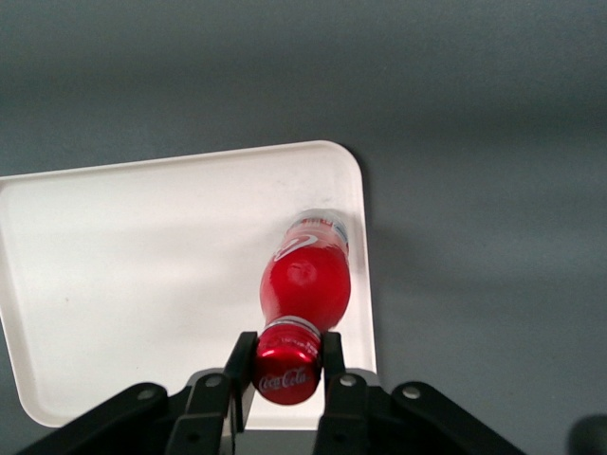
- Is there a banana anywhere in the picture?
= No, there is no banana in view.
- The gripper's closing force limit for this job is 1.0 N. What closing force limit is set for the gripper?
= 1.0 N
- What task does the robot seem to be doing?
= Picking up or placing a bottle
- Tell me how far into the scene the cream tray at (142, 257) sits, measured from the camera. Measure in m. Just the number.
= 0.349
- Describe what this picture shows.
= A black two-fingered gripper is at the red cap of a Coca-Cola bottle over a white tray with rounded corners on a dark grey surface.
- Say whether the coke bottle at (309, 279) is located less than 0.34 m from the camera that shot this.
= Yes
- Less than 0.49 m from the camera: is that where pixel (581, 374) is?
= Yes
